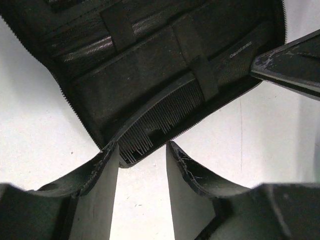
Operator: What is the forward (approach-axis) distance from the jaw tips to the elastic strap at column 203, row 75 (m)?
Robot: 0.074 m
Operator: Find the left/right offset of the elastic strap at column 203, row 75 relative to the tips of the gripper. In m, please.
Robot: 0.055 m right
